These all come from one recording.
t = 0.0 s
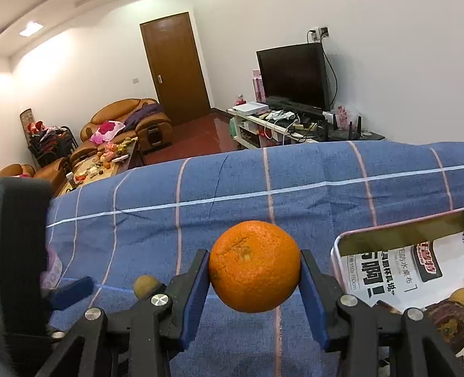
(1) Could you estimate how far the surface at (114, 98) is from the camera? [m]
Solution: About 3.5m
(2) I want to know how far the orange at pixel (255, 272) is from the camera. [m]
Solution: About 0.1m
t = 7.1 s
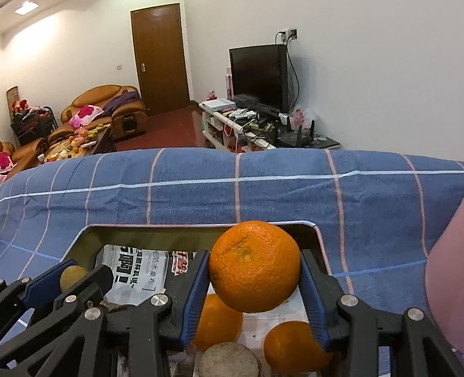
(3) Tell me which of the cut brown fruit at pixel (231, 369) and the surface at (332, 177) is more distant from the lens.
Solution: The surface at (332, 177)
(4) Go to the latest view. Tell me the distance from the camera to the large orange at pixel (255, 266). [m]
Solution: About 0.1m
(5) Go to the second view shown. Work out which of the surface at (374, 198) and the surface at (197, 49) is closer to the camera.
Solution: The surface at (374, 198)
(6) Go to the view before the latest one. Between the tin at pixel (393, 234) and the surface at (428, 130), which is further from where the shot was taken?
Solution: The surface at (428, 130)
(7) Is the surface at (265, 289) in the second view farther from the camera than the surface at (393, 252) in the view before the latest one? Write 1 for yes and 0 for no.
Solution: 0
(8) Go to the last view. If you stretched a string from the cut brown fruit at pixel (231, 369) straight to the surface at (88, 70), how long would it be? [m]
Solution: About 4.5m
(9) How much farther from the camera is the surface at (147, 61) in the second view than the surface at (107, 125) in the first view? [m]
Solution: 0.5m
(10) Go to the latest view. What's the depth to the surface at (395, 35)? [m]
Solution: About 0.6m
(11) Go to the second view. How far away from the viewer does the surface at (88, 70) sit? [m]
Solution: About 3.1m
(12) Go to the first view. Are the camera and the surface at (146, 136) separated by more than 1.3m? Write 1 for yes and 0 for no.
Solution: 1
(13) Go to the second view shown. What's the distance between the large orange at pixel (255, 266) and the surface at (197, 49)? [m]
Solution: About 3.9m
